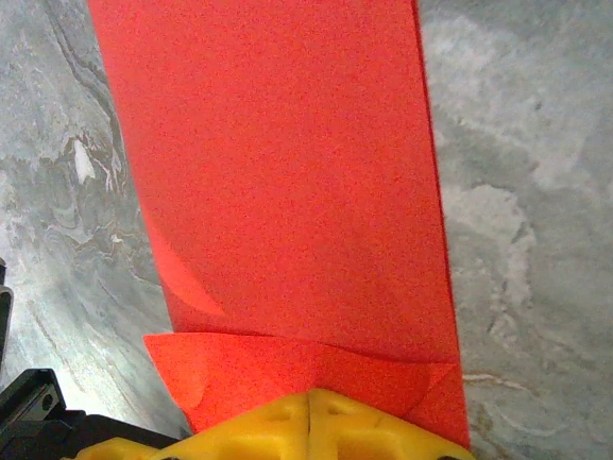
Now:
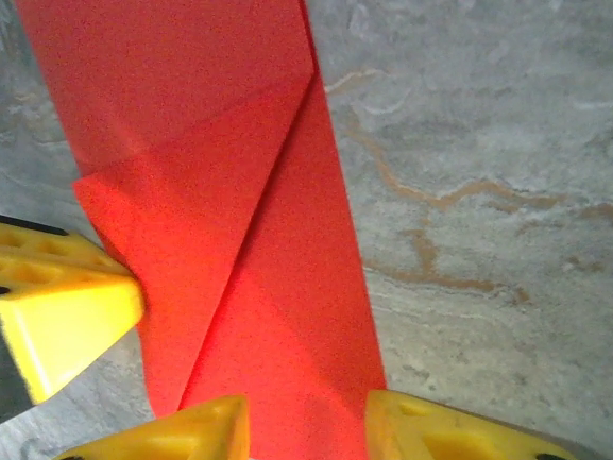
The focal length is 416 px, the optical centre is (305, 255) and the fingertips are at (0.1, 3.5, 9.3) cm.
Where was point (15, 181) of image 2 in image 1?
[110, 294]
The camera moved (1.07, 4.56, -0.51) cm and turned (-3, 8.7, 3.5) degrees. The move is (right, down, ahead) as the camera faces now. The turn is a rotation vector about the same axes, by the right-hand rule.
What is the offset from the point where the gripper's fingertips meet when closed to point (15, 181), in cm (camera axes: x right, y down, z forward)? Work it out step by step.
In image 1: (110, 294)
Lens distortion: small
Corrected for the turn = (110, 294) rotated by (3, -8.7, -3.5) degrees = (30, 289)
Disparity in y = 289 - 181 = 108 px
Pixels from centre = 289 - 255 = 34 px
Depth = (focal length · move down - pixels from centre · move ahead) / disparity = (416 · 4.56 - 34 · (-0.51)) / 108 = (1896.96 - (-17.34)) / 108 = 1914.3 / 108 = 17.7 cm
Right of the camera ≈ -12.5 cm
Down from the camera ≈ -3.2 cm
From the fingertips = (right, down, depth) - fingertips = (-12.5, -3.2, 17.7) - (0.1, 3.5, 9.3) = (-12.6, -6.7, 8.4) cm
Between the fingers? no
